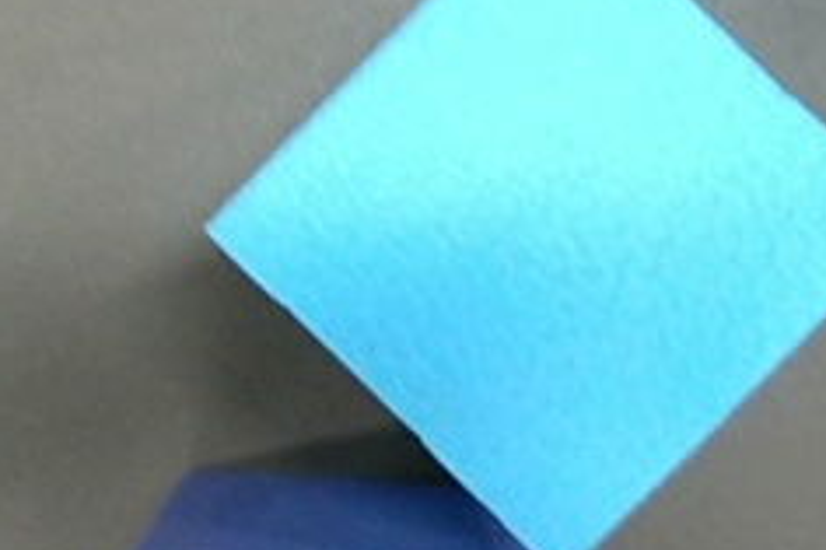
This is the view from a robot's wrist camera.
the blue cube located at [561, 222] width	58 millimetres.
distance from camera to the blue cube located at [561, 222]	156 millimetres.
